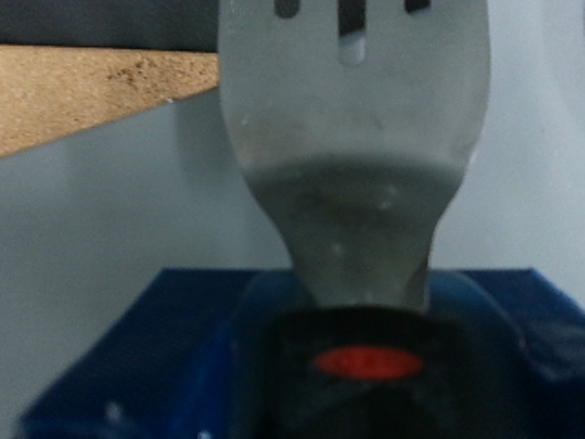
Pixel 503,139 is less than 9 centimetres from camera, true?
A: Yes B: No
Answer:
B
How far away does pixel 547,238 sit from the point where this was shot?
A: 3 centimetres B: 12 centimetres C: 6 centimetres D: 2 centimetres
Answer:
B
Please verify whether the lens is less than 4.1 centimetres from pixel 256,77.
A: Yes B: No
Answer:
B
